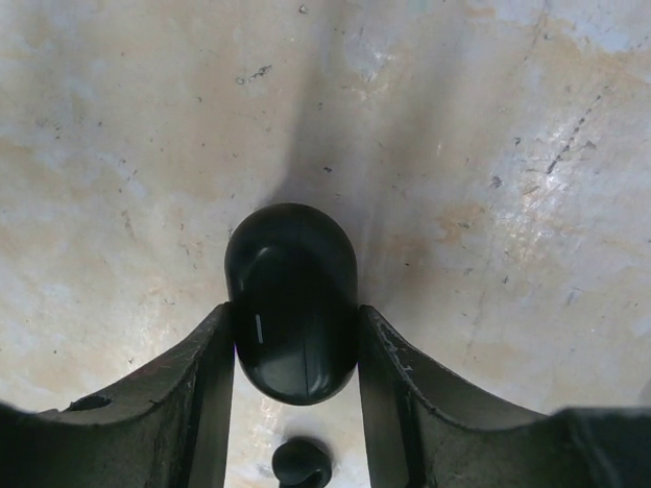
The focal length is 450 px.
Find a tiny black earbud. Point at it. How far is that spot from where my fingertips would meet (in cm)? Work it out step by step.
Where the fingertips would meet: at (300, 315), depth ≈ 14.9 cm
Tiny black earbud: at (300, 461), depth ≈ 17.2 cm
Ahead = object depth - fingertip depth = 17.2 - 14.9 = 2.3 cm
Right of the fingertips ≈ 0.0 cm
Down from the fingertips ≈ 5.9 cm
Total distance = √(ahead² + right² + down²) = √(2.3² + 0.0² + 5.9²) = 6.3 cm
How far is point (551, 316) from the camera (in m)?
0.137
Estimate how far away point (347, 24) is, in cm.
11.9
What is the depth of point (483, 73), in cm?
11.6
